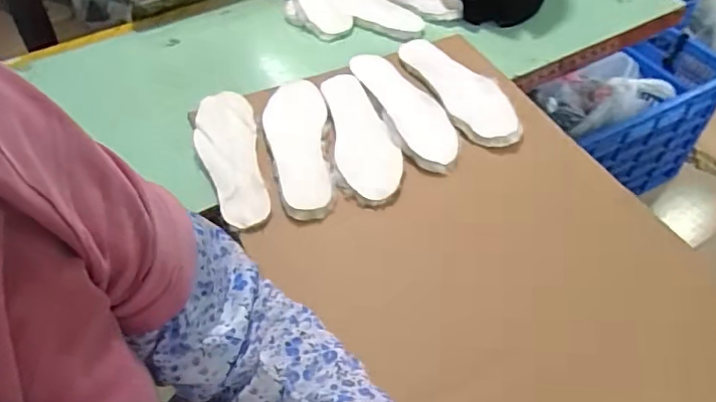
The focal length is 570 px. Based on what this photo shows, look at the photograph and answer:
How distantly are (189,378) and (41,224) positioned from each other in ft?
0.48

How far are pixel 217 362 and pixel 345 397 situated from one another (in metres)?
0.08

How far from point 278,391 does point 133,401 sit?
0.09 meters

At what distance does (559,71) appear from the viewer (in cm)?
97.2

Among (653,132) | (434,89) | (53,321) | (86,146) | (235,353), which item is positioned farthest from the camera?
(653,132)

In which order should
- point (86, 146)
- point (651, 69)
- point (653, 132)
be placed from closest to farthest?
point (86, 146) → point (653, 132) → point (651, 69)

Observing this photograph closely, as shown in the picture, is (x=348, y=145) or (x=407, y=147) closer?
(x=407, y=147)

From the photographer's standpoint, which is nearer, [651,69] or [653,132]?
[653,132]

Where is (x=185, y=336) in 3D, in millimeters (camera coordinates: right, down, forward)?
(-95, 74, 311)

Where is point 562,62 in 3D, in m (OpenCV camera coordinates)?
(0.350, -0.237, 0.968)

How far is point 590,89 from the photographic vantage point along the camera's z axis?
1.50 meters

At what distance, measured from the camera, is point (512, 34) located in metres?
1.02

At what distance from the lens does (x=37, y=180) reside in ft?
0.68

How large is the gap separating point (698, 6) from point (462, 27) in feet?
4.40

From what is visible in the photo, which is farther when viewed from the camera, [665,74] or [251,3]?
[665,74]

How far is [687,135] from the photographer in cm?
156.9

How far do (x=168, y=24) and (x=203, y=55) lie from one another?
0.328 feet

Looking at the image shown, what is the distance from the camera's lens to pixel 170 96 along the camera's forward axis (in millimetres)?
1047

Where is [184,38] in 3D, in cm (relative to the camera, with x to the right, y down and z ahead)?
(-32.7, -30.7, 106.8)

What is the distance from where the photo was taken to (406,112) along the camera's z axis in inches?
34.44

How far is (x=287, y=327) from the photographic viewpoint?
34.2 centimetres

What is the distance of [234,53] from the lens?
3.477 ft

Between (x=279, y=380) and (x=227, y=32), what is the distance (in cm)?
89.4
